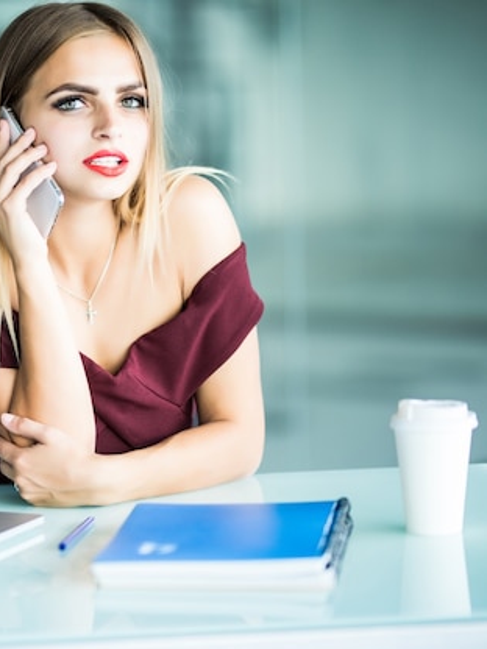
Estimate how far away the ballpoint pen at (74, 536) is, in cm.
259.9
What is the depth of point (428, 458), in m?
2.535
